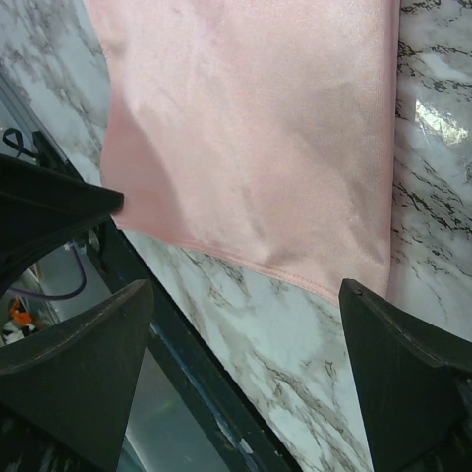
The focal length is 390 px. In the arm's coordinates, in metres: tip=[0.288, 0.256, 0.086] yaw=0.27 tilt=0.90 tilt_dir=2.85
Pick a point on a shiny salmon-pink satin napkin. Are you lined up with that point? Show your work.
Shiny salmon-pink satin napkin: pixel (248, 151)
Spot straight below the gripper: (349, 235)
Offset right in the picture ~ -0.073 m
Offset up in the picture ~ 0.030 m
Picture right, in the arm's axes = (cos(yaw), sin(yaw)) = (cos(0.27), sin(0.27)) = (0.964, 0.267)
Picture up, in the arm's axes = (-sin(yaw), cos(yaw)) = (-0.267, 0.964)
Move = offset right * picture right + offset up * picture up = -0.073 * (0.964, 0.267) + 0.030 * (-0.267, 0.964) = (-0.078, 0.009) m
New position = tip + move = (0.288, 0.256) + (-0.078, 0.009) = (0.210, 0.265) m
Length of the move = sqrt((-0.078)**2 + 0.009**2) = 0.079 m
Lined up (within 0.02 m)? 0.079 >= 0.02, so no
